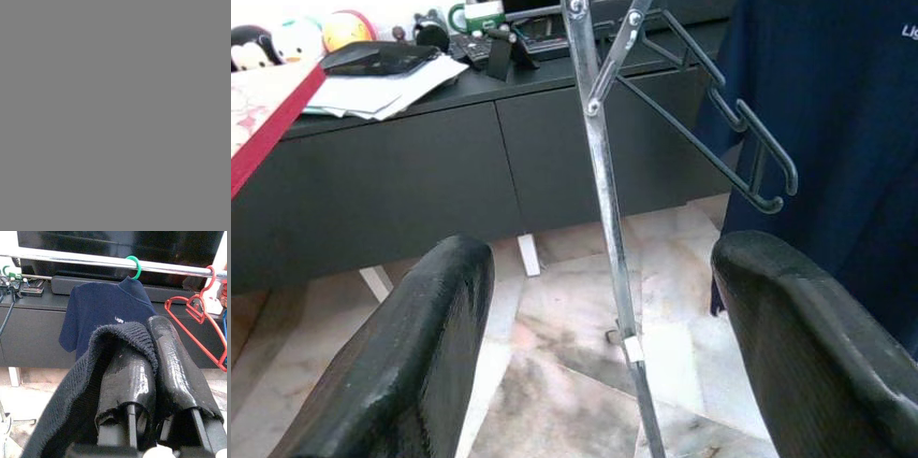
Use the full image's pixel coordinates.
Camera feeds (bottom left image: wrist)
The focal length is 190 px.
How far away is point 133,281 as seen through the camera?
1.555 feet

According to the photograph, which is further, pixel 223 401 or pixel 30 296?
pixel 223 401

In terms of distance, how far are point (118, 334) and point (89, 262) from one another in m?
0.40

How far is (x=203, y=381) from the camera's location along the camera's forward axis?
0.200 ft

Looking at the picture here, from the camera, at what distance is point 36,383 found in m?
1.25

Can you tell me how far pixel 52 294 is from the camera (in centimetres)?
97.8

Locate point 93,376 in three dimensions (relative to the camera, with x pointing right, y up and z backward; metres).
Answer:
(-0.008, -0.013, -0.076)

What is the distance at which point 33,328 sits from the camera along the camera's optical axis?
2.885 ft

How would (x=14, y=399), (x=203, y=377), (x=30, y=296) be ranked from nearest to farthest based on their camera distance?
(x=203, y=377)
(x=30, y=296)
(x=14, y=399)

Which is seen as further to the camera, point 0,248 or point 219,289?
point 219,289

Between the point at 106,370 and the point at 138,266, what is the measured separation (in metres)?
0.42

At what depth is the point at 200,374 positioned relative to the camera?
6.2 centimetres

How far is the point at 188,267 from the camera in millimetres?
456

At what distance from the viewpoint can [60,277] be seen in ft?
3.18

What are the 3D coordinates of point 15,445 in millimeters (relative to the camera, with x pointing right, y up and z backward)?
(-455, -471, -914)

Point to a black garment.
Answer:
(86, 387)
